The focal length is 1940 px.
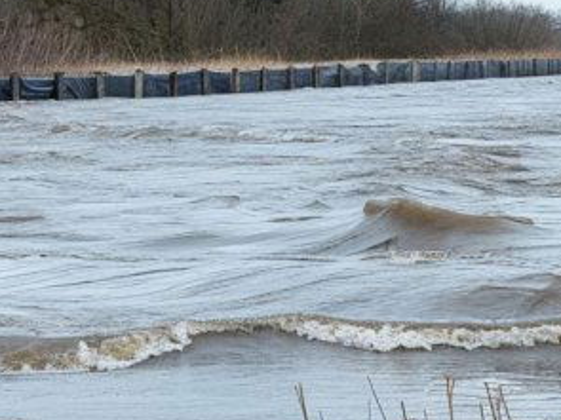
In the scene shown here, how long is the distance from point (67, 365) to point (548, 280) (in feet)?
13.5

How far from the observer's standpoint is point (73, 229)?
18435mm

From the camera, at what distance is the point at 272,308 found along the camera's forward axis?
13013 millimetres

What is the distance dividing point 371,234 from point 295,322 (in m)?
5.06

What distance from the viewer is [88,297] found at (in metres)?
13.6

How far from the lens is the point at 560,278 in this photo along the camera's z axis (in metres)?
14.0

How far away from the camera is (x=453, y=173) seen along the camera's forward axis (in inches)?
961

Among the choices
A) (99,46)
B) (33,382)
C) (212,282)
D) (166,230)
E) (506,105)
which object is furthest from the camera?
(99,46)

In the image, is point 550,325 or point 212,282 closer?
point 550,325

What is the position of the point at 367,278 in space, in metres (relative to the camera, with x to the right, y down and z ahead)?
(0.65, 0.51, 14.32)

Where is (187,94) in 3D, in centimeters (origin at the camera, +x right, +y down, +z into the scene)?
(-251, -314, 5280)

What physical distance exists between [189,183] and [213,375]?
1258 cm

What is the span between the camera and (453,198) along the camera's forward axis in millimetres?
21057

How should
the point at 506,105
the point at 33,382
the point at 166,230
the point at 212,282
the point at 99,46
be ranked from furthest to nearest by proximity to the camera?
the point at 99,46, the point at 506,105, the point at 166,230, the point at 212,282, the point at 33,382

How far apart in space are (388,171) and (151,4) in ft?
166

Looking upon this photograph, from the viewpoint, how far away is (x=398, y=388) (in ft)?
33.5

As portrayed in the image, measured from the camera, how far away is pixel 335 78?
2410 inches

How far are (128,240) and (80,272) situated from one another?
7.81ft

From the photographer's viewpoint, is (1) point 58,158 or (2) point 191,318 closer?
(2) point 191,318

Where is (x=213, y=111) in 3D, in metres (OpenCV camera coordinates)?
(-1.43, -2.14, 42.18)

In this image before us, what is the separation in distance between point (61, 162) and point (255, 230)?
30.9ft

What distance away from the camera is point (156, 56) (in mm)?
72003

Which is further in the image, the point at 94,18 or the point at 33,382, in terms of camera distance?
the point at 94,18
